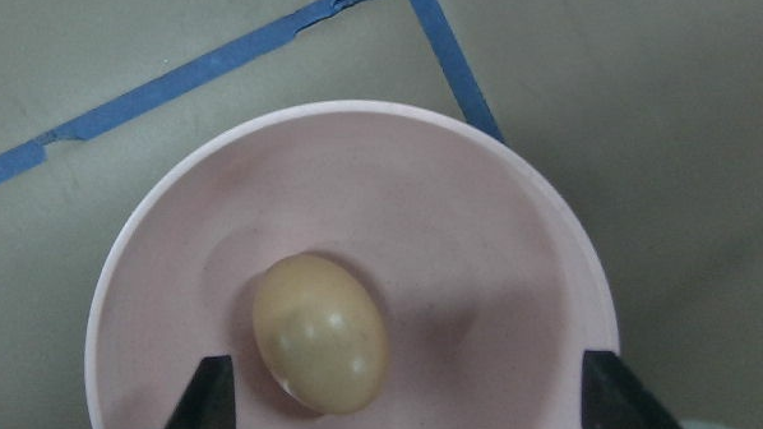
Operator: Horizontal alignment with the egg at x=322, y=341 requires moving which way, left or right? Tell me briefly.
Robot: Measured against the claw, the egg at x=322, y=341 lies left.
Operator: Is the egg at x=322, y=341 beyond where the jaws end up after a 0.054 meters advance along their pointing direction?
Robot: no
